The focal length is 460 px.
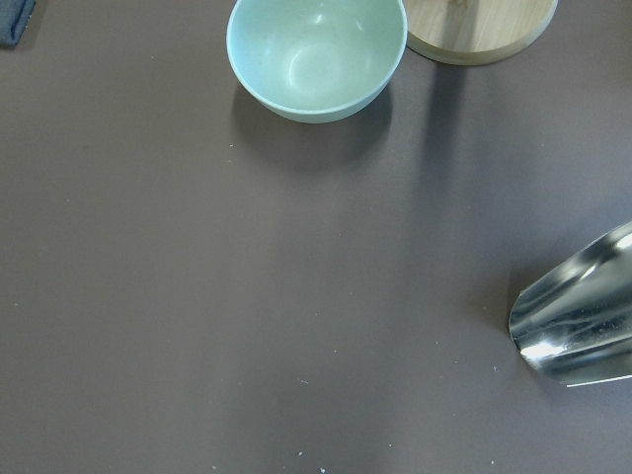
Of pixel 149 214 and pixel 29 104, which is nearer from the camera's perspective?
pixel 149 214

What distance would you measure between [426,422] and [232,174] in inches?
9.52

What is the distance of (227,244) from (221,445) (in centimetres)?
15.1

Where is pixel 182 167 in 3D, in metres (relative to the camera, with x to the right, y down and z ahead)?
(-0.114, -0.058, 0.386)

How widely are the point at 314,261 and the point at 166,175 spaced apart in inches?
5.78

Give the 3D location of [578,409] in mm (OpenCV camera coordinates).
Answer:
(181, 120, 315)

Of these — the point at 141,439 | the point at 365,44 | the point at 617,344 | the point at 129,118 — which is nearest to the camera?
the point at 617,344

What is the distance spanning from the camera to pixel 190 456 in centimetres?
33.5

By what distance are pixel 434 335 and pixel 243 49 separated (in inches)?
10.25

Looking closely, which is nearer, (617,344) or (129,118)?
(617,344)

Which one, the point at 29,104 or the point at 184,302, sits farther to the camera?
the point at 29,104

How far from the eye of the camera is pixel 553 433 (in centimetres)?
31.4

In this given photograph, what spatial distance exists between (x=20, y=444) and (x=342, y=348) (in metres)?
0.259

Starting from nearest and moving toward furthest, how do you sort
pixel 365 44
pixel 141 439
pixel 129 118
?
pixel 141 439 < pixel 365 44 < pixel 129 118

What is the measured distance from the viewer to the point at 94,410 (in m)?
0.349

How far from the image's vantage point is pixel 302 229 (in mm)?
363

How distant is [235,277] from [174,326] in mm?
60

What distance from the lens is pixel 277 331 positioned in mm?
348

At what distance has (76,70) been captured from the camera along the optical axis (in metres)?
0.418

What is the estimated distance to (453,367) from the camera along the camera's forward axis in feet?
1.081

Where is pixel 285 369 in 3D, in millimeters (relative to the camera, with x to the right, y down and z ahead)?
(-23, 100, 341)

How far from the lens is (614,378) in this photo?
1.001 feet

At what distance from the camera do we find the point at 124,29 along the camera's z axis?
422 mm
